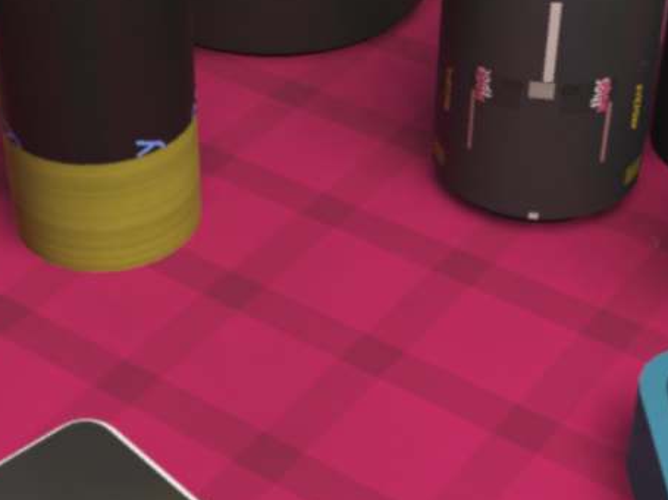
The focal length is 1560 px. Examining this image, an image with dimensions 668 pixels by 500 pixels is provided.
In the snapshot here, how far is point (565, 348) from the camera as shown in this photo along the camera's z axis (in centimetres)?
45.1

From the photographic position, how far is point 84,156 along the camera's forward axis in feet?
1.471

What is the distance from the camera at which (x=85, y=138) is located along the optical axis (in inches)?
17.51

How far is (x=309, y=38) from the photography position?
56.7 cm

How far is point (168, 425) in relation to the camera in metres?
0.424

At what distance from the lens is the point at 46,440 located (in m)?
0.407

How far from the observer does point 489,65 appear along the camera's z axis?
0.462 meters

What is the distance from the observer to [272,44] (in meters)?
0.567
